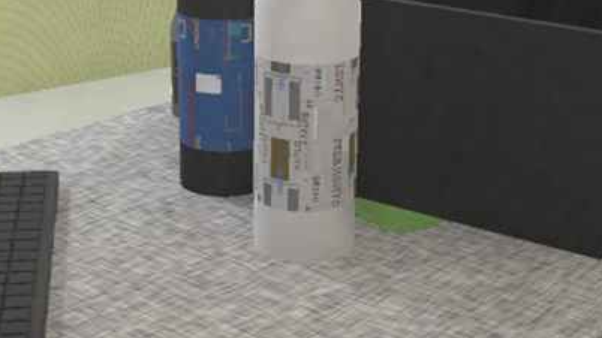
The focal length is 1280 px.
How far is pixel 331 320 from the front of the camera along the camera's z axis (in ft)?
2.79

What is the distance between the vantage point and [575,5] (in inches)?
51.37

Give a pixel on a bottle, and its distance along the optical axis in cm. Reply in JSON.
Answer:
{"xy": [219, 27], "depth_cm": 101.6}

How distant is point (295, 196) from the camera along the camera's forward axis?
922mm

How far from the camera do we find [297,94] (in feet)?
2.94

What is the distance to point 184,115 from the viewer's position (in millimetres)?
1058

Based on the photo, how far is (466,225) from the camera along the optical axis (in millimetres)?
1009

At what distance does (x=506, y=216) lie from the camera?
0.98 metres

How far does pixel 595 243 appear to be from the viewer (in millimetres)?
947
